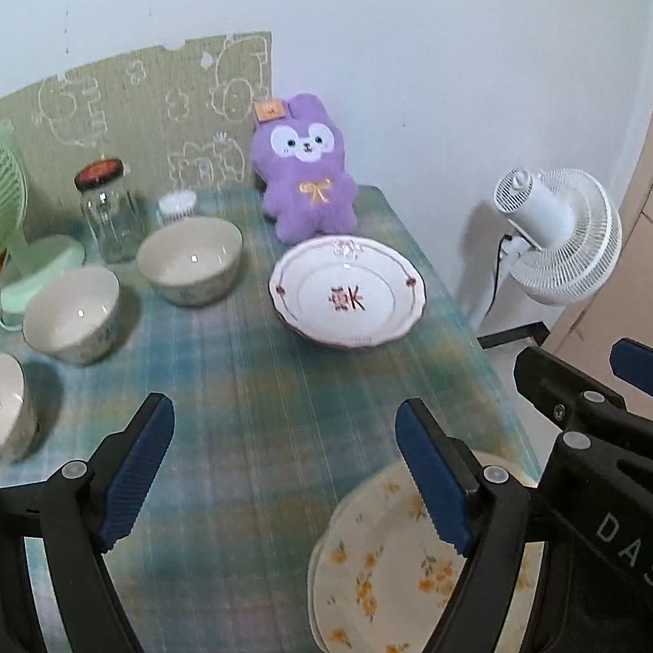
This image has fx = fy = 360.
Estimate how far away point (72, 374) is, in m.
0.36
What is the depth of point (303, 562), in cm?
23.0
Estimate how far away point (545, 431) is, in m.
0.95
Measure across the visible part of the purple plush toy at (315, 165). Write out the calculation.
Actual size ≈ 12.4 cm
Edge pixels: (261, 179), (345, 158)
Apparent size = √((345 − 261)² + (179 − 158)²) = 87 px
